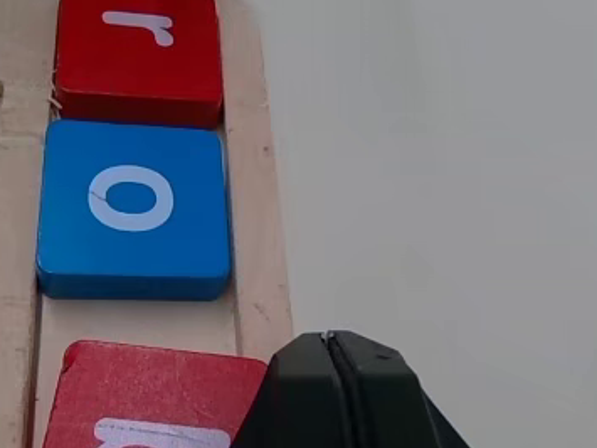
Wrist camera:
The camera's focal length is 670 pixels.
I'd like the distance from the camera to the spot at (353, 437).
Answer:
Approximately 6.8 centimetres
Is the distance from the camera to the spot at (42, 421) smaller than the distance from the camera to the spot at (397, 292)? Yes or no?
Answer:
Yes
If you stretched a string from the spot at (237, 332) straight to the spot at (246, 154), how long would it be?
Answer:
Approximately 3.4 centimetres
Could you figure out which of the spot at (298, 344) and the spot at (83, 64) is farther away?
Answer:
The spot at (83, 64)
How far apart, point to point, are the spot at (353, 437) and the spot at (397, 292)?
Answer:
Approximately 5.6 centimetres
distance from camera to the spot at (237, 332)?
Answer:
Approximately 10.4 centimetres
